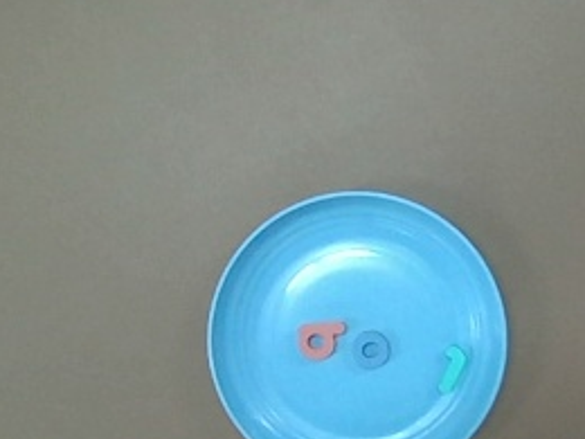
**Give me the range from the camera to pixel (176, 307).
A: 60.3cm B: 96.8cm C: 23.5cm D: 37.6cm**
A: 60.3cm

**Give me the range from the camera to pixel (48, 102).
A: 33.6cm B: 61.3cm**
B: 61.3cm

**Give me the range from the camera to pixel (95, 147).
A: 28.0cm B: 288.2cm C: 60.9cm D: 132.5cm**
C: 60.9cm

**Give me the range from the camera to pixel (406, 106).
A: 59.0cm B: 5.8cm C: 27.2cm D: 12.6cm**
A: 59.0cm

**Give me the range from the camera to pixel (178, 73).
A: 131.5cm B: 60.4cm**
B: 60.4cm

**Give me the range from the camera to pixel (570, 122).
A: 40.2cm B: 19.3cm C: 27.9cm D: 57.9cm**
D: 57.9cm

